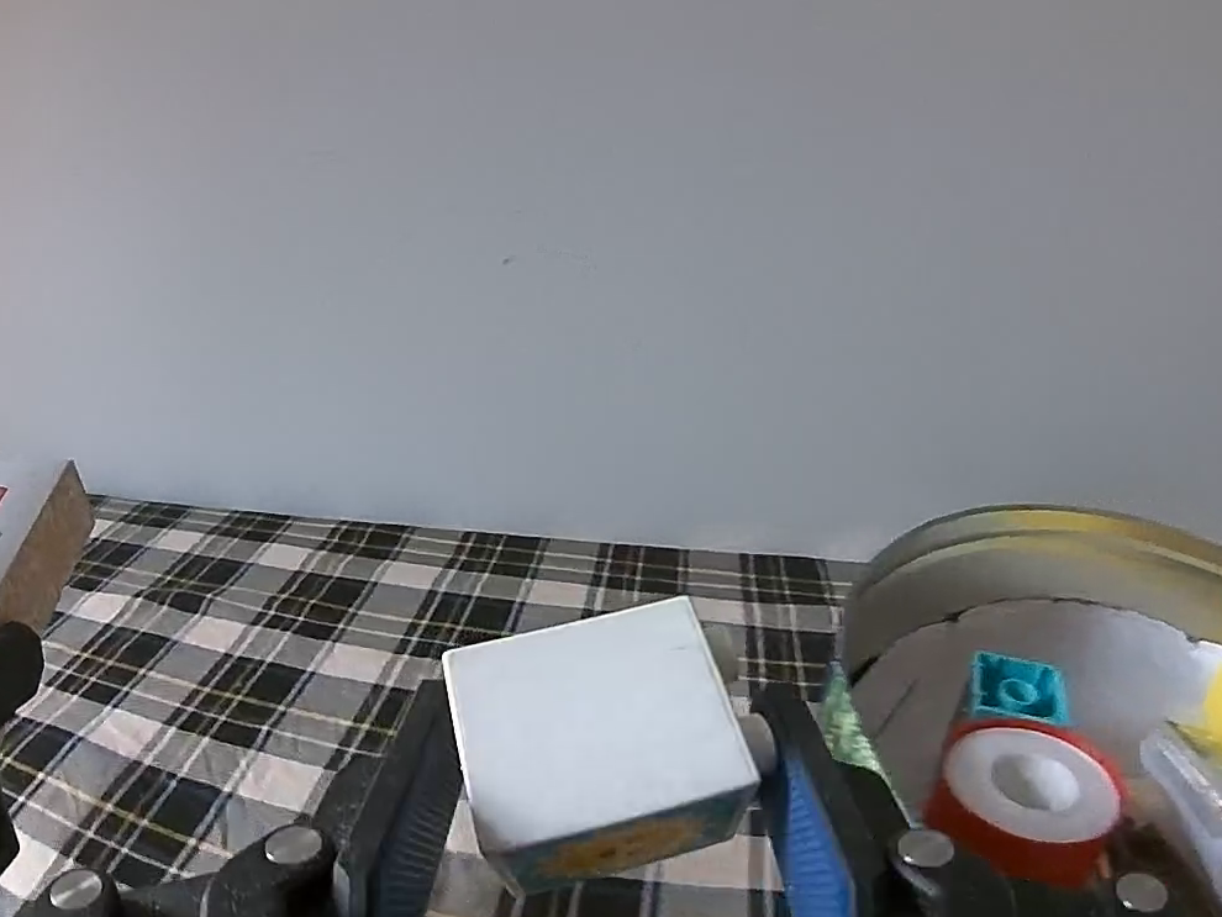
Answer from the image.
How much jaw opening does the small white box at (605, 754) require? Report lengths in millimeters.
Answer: My estimate is 36mm.
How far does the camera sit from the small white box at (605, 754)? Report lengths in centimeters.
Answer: Looks like 9.3cm.
